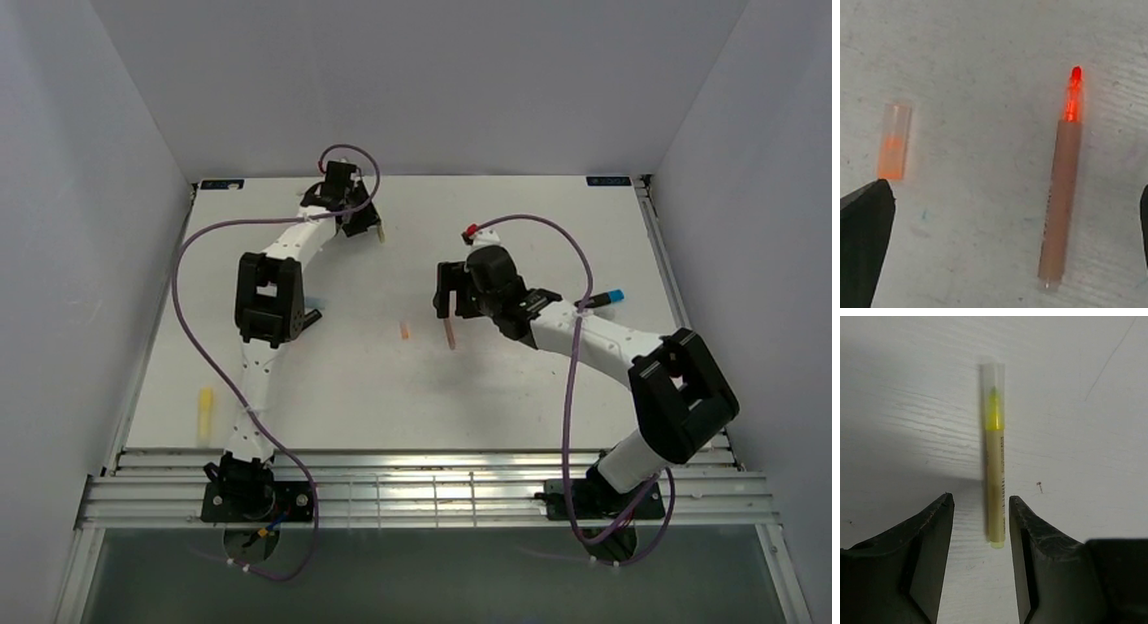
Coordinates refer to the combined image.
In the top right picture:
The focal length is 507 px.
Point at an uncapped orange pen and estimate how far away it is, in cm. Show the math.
Position in the image: (1058, 197)
Endpoints: (1049, 288), (1078, 67)
Span in pixels = sqrt((1078 - 1049)**2 + (288 - 67)**2) = 223 px
Real span ~ 10.7 cm
Depth = focal length * real span / span in pixels = 507 * 10.7 / 223 = 24.3 cm
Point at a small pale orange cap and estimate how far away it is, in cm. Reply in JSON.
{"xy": [893, 142], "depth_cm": 26.3}
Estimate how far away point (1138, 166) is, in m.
0.237
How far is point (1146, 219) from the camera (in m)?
0.147
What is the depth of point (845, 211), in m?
0.117
